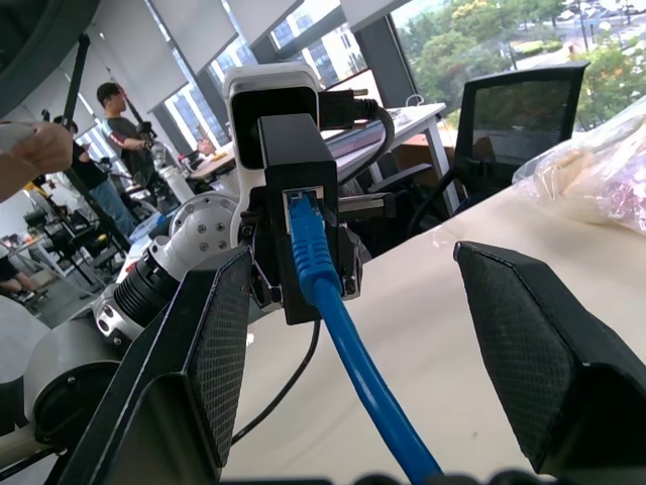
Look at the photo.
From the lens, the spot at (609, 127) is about 515 mm away.
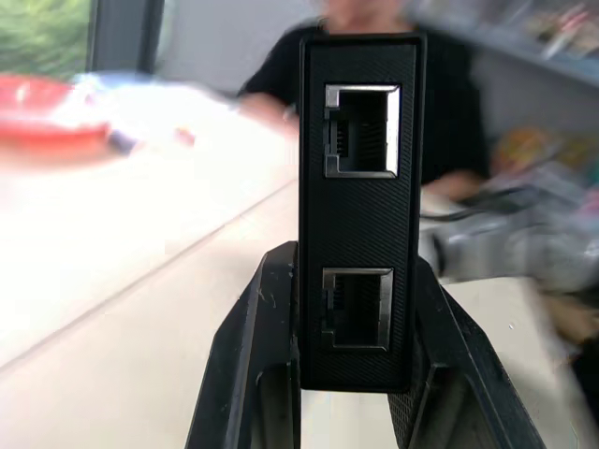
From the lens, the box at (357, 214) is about 65 mm away.
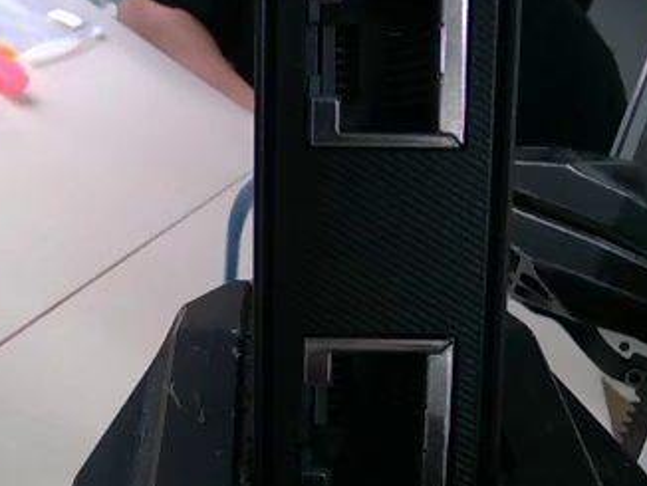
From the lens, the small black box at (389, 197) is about 66 mm away.
